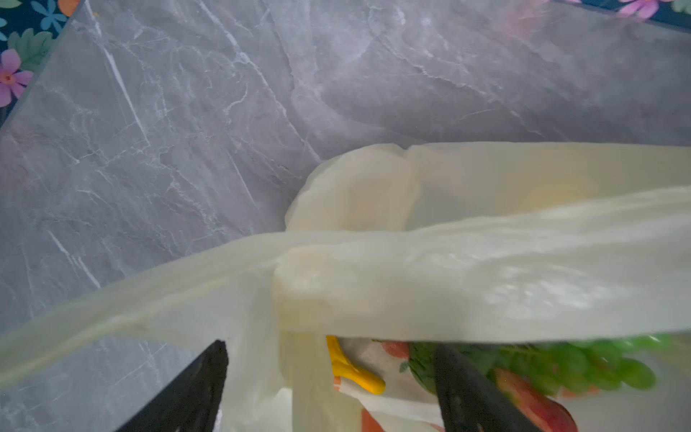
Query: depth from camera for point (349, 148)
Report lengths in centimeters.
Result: 25.2 centimeters
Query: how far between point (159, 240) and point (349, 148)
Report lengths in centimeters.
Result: 20.1 centimeters
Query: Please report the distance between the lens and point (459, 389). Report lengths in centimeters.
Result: 7.1 centimeters
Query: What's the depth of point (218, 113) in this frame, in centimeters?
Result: 25.8 centimeters
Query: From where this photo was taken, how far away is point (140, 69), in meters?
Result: 0.268 meters
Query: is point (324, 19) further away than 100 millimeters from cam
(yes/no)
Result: yes
